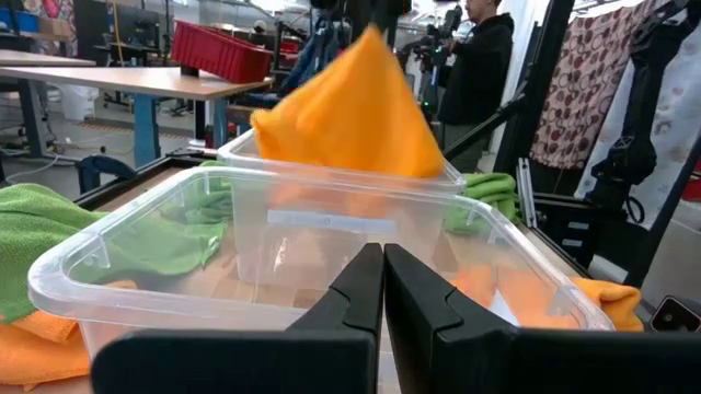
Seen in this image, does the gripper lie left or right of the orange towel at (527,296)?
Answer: Left
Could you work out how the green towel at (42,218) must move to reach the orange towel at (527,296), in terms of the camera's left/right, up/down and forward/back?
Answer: 36.6 cm to the right, 4.2 cm down, 8.6 cm back
